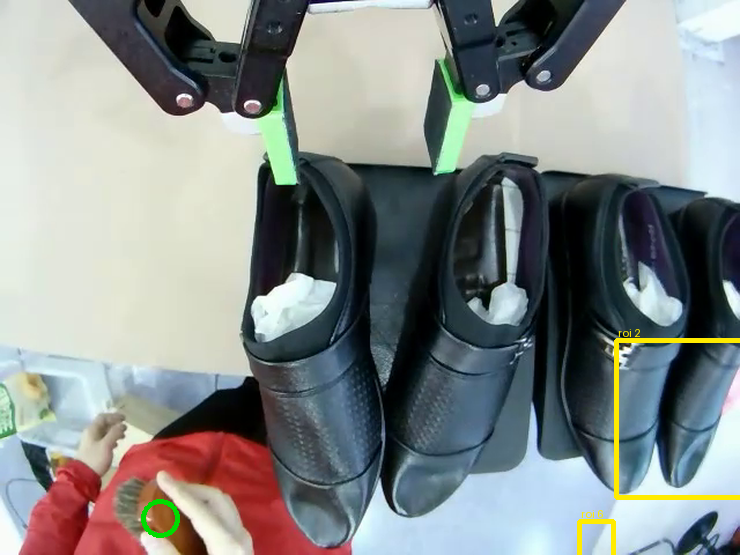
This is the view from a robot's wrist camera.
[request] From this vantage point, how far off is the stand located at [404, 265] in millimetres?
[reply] It's roughly 330 millimetres from the lens.
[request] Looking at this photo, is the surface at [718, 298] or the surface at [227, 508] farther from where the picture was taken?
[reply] I'd go with the surface at [227, 508].
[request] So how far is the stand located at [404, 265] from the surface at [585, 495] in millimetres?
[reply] 1871 millimetres
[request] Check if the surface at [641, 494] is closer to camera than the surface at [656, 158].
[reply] No.
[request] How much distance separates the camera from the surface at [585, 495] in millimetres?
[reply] It's about 1549 millimetres away.
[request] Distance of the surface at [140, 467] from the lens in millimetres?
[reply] Approximately 482 millimetres.
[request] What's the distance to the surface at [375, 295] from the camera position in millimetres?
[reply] It's roughly 326 millimetres from the lens.
